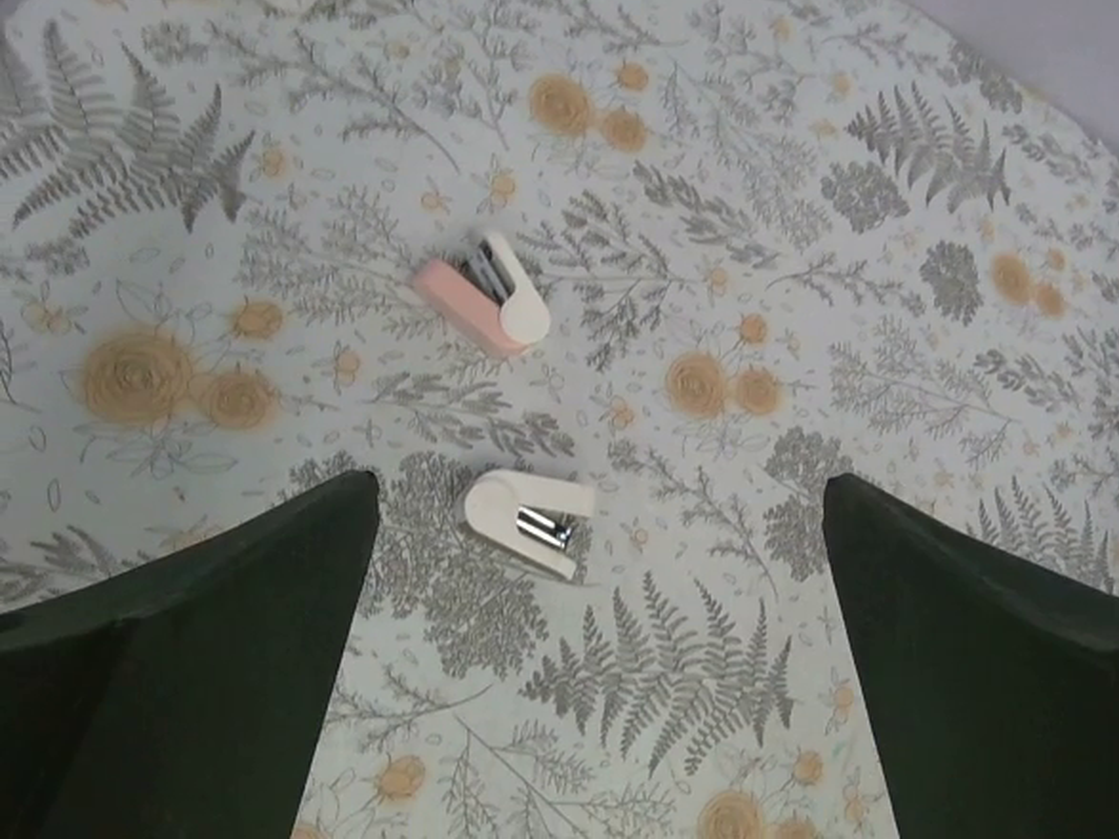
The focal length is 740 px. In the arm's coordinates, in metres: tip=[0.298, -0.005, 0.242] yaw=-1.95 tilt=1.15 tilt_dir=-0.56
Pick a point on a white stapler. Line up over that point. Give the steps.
White stapler: pixel (519, 510)
Spot straight below the gripper: (425, 533)
Gap right in the picture ≈ 0.039 m
Gap up in the picture ≈ 0.010 m
Picture right, in the arm's axes = (cos(yaw), sin(yaw)) = (cos(-1.95), sin(-1.95)) = (-0.370, -0.929)
Picture up, in the arm's axes = (-sin(yaw), cos(yaw)) = (0.929, -0.370)
Move = gap right * picture right + gap up * picture up = 0.039 * (-0.370, -0.929) + 0.010 * (0.929, -0.370) = (-0.005, -0.040) m
New position = tip + move = (0.298, -0.005) + (-0.005, -0.040) = (0.293, -0.045) m
Distance to move = sqrt((-0.005)^2 + (-0.040)^2) = 0.040 m
Lined up already (within 0.02 m)? 0.040 >= 0.02, so no
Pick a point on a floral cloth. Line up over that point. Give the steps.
Floral cloth: pixel (824, 248)
Spot straight below the gripper: (425, 533)
Gap right in the picture ≈ 0.246 m
Gap up in the picture ≈ 0.188 m
Picture right, in the arm's axes = (cos(yaw), sin(yaw)) = (cos(-1.95), sin(-1.95)) = (-0.370, -0.929)
Picture up, in the arm's axes = (-sin(yaw), cos(yaw)) = (0.929, -0.370)
Move = gap right * picture right + gap up * picture up = 0.246 * (-0.370, -0.929) + 0.188 * (0.929, -0.370) = (0.084, -0.298) m
New position = tip + move = (0.298, -0.005) + (0.084, -0.298) = (0.382, -0.303) m
Distance to move = sqrt(0.084^2 + (-0.298)^2) = 0.310 m
Lined up already (within 0.02 m)? 0.310 >= 0.02, so no
